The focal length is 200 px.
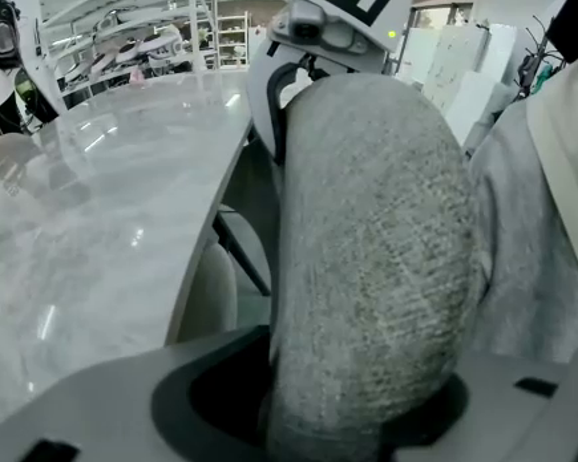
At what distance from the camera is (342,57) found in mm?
148

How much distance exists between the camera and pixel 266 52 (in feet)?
0.499

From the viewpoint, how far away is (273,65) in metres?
0.159

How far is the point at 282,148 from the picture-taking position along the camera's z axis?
7.87 inches

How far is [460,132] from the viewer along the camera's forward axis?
169.6 centimetres

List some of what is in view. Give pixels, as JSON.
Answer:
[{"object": "white marble-look table", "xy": [113, 222]}]

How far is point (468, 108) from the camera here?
1512 mm

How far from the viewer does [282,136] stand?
19.7cm

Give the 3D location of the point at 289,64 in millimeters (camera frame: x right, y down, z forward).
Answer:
(-4, -161, 160)

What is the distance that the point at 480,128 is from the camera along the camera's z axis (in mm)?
1462
